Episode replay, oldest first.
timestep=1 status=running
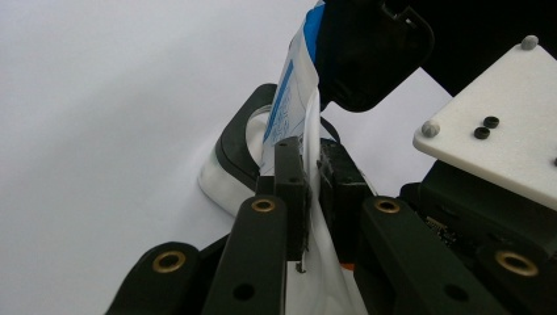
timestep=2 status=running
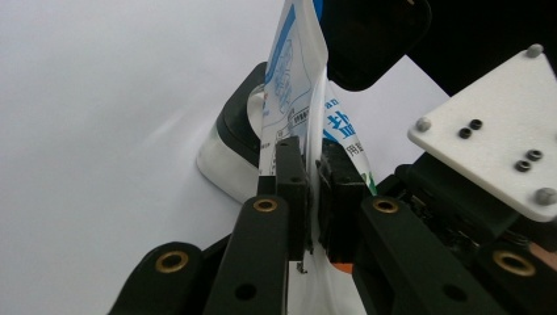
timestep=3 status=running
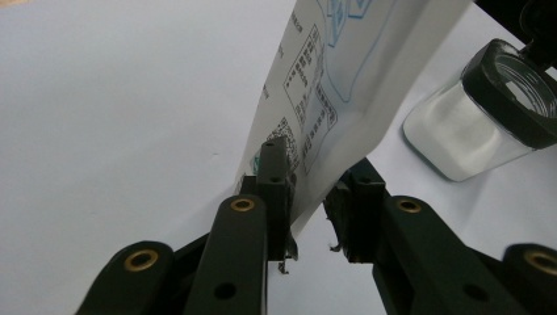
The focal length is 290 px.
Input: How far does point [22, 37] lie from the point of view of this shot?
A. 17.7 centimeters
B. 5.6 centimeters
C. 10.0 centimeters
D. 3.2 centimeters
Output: A.
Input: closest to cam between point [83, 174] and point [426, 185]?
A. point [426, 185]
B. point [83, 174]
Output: B.
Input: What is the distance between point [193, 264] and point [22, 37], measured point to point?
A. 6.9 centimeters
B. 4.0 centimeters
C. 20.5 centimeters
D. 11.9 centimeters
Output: C.
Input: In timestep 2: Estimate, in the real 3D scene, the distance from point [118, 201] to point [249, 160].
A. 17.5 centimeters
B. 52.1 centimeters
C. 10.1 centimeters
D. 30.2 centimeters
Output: C.
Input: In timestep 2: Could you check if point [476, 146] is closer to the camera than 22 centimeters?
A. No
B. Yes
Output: B.
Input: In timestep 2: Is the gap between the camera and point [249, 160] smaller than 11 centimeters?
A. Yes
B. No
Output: B.
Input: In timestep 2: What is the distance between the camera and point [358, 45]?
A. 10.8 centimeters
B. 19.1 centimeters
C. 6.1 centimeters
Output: B.
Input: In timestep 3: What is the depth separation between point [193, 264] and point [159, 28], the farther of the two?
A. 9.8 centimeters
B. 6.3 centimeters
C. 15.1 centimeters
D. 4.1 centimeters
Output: C.
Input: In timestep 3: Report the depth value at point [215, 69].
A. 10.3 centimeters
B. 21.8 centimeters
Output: B.
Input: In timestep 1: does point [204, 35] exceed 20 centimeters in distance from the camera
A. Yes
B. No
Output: A.
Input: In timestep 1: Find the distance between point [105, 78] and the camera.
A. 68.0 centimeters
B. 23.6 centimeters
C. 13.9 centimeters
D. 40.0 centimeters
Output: B.
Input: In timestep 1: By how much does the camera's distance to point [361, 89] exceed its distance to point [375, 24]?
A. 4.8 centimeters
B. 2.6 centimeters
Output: B.
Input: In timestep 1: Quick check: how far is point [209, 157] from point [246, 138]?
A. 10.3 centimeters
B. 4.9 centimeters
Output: B.
